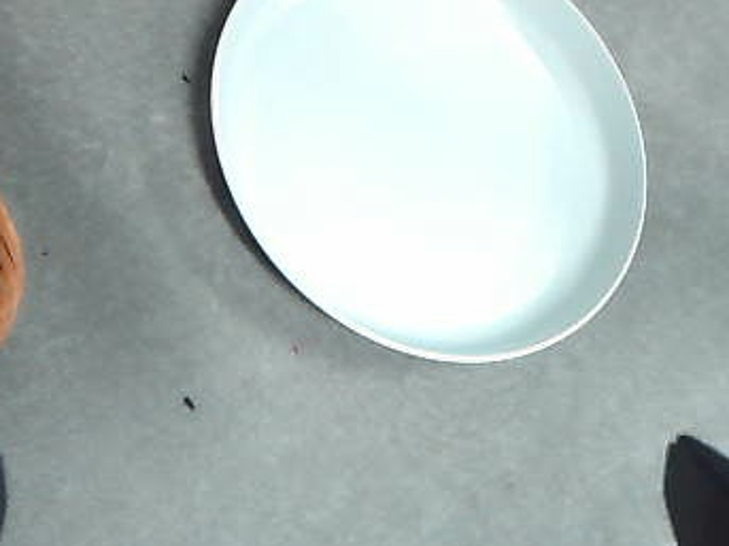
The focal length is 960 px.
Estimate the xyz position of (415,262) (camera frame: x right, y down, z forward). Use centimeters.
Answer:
(2.0, -0.4, 37.3)

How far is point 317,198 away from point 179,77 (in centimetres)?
7.0

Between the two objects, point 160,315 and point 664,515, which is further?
point 664,515

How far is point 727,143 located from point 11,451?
0.341m

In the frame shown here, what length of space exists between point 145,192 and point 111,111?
0.033 meters

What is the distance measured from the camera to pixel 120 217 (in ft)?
1.111

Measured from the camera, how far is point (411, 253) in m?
0.374

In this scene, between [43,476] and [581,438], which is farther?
[581,438]

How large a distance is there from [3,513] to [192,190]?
0.236 meters

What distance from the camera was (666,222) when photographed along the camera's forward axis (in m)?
0.430

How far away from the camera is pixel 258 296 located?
0.350m

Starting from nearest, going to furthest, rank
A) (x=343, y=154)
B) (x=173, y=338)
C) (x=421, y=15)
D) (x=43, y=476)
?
1. (x=43, y=476)
2. (x=173, y=338)
3. (x=343, y=154)
4. (x=421, y=15)

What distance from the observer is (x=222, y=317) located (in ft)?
1.125

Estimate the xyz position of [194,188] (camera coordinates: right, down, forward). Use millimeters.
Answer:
(-63, -31, 352)

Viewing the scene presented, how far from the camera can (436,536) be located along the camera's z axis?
351 mm

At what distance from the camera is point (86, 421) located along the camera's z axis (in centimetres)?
31.6

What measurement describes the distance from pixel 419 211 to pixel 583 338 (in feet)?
0.283

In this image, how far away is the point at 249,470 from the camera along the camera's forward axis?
1.090ft

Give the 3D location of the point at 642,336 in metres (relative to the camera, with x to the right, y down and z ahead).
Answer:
(0.116, 0.027, 0.408)

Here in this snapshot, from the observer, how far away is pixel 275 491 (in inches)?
13.13

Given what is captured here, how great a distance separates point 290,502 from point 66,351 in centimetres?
9.2

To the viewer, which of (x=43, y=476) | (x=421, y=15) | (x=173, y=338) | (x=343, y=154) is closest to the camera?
(x=43, y=476)
